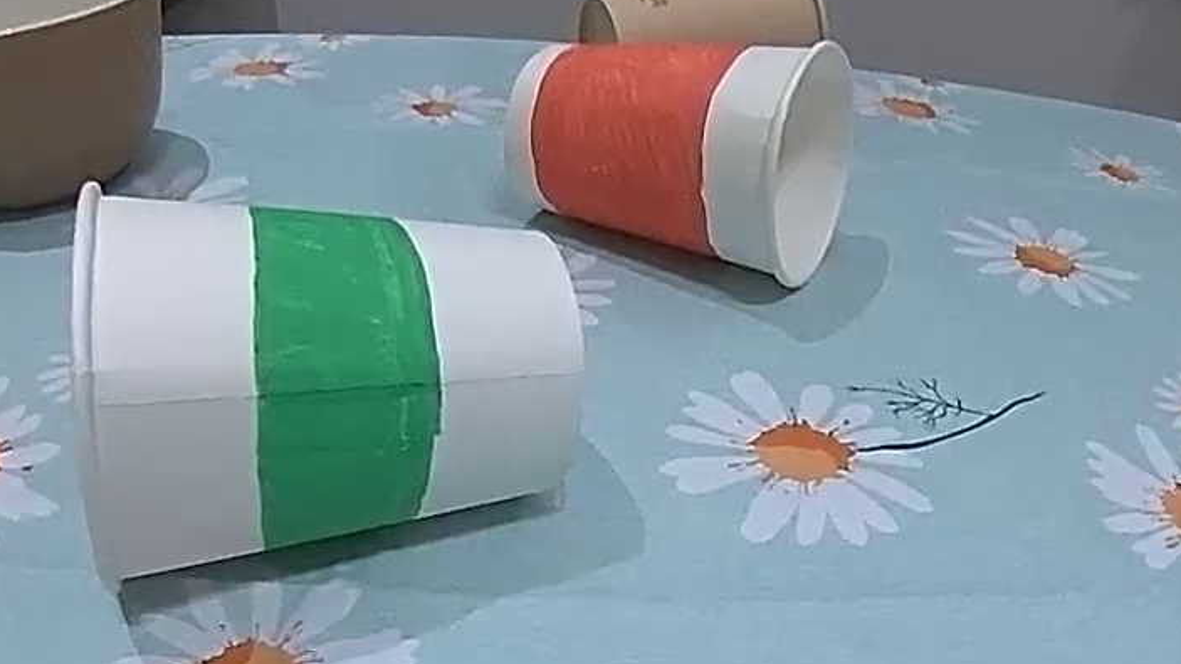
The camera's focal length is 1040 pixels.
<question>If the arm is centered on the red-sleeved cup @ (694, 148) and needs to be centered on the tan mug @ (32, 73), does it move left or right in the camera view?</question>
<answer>Left.</answer>
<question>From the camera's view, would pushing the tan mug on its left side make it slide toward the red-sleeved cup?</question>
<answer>Yes.</answer>
